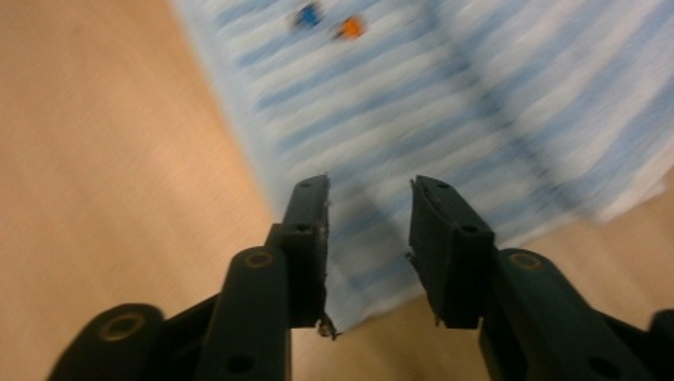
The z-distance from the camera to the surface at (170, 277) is 5.0 in.
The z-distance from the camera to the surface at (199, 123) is 5.2 in.
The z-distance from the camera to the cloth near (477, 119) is 5.0 in.
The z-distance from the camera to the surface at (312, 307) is 3.0 in.
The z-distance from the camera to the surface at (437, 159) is 5.0 in.
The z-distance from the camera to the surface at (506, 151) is 5.0 in.
